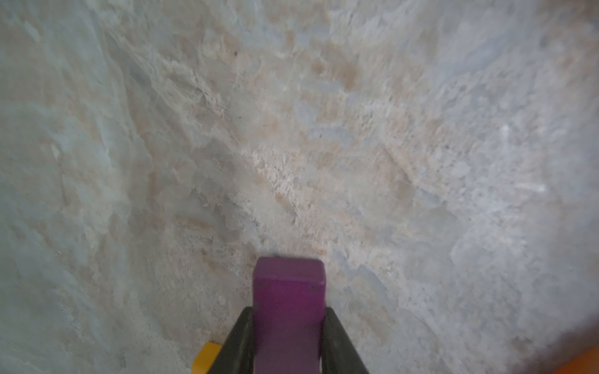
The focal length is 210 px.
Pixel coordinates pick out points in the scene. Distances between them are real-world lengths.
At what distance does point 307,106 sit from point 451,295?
0.087 m

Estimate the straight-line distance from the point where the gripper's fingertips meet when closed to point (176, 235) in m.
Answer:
0.066

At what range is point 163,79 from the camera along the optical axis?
0.087 meters

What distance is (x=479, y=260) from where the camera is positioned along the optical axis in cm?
7.6

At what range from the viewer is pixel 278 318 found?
0.082 metres

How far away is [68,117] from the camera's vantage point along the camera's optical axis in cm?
10.3

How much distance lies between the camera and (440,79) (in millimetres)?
66

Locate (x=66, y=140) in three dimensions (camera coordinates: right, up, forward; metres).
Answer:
(-0.115, 0.027, 0.107)

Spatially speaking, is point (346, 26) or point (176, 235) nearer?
point (346, 26)

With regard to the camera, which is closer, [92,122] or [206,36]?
[206,36]

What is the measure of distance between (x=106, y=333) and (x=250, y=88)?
6.79 inches

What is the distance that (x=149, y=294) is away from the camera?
0.390 ft

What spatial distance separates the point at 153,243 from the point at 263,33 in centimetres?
10.5

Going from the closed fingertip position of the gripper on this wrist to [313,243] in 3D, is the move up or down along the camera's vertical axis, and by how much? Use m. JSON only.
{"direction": "up", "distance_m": 0.032}

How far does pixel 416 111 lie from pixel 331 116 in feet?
0.092

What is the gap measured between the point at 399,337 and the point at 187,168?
0.379 ft

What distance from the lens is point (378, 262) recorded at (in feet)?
0.276

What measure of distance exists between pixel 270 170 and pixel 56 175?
0.123 m

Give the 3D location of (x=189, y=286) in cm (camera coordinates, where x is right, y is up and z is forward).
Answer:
(-5.3, -4.4, 11.0)

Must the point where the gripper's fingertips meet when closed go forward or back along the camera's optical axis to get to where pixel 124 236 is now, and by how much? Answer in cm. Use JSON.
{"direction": "forward", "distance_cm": 1.8}

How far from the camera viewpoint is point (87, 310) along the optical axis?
0.137m

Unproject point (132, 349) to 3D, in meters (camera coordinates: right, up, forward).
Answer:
(-0.103, -0.092, 0.135)

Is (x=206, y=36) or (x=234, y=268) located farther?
(x=234, y=268)

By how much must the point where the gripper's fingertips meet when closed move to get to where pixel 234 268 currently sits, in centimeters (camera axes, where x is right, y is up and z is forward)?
(-2.7, 1.8, 0.5)

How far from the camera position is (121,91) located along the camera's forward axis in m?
0.093
